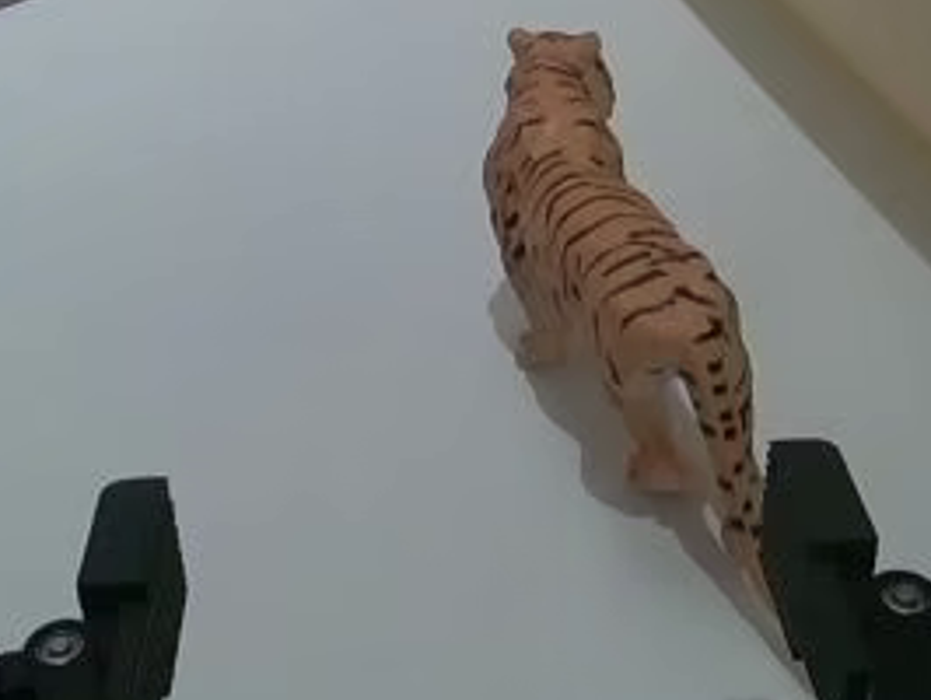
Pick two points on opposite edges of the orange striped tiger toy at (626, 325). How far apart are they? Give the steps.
Physical span ≈ 9.6 cm
Edges: (504, 95), (759, 577)
Span in pixels = √((759 - 504)² + (577 - 95)²) = 545 px
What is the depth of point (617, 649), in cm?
22.9
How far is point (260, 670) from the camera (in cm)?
23.7
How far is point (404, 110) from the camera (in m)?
0.337
